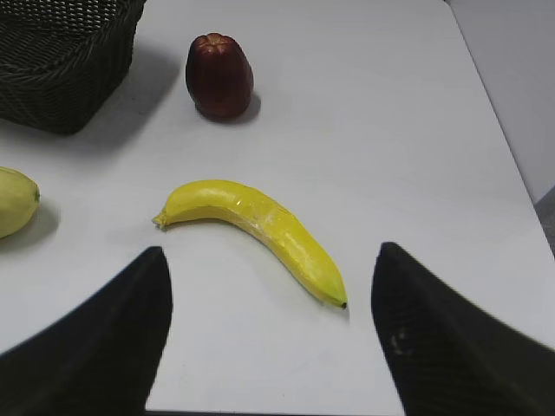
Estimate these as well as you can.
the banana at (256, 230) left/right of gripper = left
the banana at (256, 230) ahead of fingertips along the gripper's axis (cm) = 21.3
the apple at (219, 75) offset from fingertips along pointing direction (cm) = 32.8
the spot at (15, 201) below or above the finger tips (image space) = above
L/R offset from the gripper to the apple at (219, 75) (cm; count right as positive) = -4.8
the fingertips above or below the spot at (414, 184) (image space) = below
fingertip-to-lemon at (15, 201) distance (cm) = 30.0
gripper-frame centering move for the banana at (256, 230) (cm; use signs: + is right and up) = (-1.2, -10.4)
